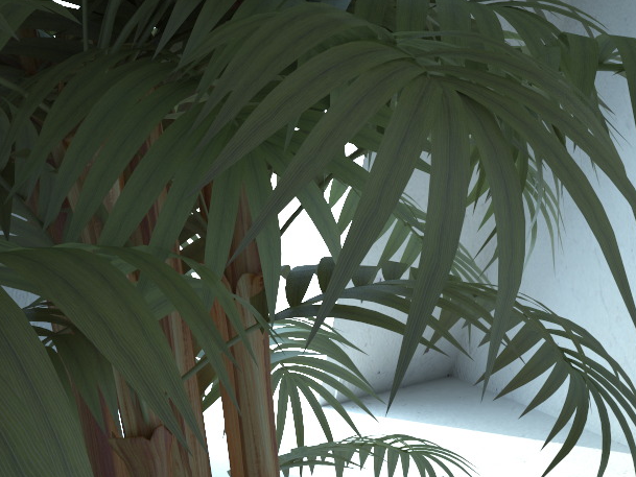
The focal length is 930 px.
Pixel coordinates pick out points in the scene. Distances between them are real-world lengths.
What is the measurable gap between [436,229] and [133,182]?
0.63 ft

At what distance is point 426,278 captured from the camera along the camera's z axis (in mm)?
204

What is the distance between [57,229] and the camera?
1.84 ft

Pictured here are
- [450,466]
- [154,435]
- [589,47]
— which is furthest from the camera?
[450,466]

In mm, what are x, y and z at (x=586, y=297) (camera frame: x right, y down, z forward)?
(619, 137, 2112)

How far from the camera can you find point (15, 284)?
1.41 ft

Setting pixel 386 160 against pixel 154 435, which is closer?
pixel 386 160

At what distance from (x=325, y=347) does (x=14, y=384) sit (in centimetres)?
76

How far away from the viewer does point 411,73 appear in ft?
0.78

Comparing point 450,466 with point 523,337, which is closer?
point 523,337

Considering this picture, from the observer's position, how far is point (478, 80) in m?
0.24

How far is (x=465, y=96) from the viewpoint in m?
0.23

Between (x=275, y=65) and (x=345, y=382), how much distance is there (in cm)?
242

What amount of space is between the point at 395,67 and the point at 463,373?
256 cm

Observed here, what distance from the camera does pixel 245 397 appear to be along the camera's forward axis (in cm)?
57

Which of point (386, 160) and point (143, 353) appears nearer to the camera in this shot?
point (386, 160)

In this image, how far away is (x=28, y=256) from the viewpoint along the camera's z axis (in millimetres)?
269

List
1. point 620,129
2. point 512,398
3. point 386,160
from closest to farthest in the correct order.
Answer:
point 386,160, point 620,129, point 512,398

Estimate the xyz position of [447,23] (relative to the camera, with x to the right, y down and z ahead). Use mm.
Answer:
(54, -90, 387)

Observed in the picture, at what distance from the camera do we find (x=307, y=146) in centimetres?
21

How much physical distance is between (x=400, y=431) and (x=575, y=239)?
66 cm

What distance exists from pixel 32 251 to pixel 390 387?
2502 millimetres

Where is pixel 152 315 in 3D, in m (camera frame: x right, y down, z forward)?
(-0.05, 0.02, 0.27)
